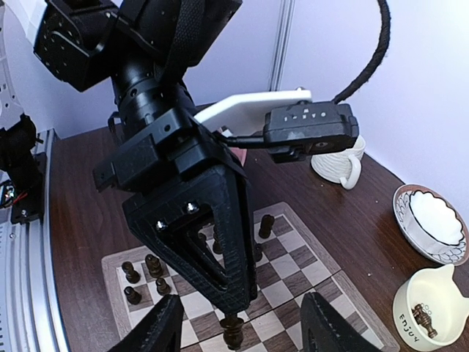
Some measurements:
the small bowl at x=440, y=252 L/R of the fingertips ... Right.
distance from fingertips to the board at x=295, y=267 ... 0.232 m.
the small bowl at x=440, y=252 forward separation from fingertips along the gripper's axis ... 0.174 m.
